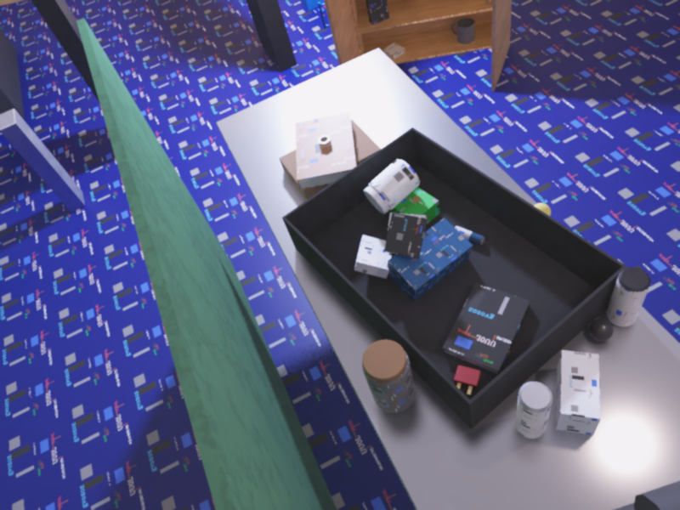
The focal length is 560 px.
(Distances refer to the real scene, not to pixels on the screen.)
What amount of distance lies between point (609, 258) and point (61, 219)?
2397mm

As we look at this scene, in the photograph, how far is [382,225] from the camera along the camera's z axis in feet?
4.483

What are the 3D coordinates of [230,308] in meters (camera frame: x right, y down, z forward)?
(-0.286, 0.139, 1.462)

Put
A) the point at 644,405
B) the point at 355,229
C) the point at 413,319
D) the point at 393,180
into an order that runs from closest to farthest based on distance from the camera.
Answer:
1. the point at 644,405
2. the point at 413,319
3. the point at 393,180
4. the point at 355,229

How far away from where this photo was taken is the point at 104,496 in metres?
1.765

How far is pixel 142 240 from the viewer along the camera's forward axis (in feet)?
2.916

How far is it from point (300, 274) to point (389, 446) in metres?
0.464

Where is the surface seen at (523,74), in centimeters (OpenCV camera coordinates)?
(84.1, -82.9, 256.7)

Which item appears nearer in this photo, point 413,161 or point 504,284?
point 504,284

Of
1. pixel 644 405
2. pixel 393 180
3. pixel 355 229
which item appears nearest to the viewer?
pixel 644 405

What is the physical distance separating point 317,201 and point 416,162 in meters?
0.313

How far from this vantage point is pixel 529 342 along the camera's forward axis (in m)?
1.110

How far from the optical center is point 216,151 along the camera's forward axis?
2684mm

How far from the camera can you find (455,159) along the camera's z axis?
1.297m

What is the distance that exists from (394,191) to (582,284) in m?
0.446

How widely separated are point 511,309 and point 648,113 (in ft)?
5.248

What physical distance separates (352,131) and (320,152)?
0.422 ft

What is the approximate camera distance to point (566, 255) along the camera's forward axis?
1.162 metres

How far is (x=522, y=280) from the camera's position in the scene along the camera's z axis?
119.5 centimetres

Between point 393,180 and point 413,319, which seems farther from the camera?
point 393,180

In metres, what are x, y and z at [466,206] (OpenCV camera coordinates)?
(0.304, -0.116, 1.348)

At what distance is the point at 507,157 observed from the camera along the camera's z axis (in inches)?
89.69

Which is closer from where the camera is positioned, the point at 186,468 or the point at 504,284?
the point at 504,284
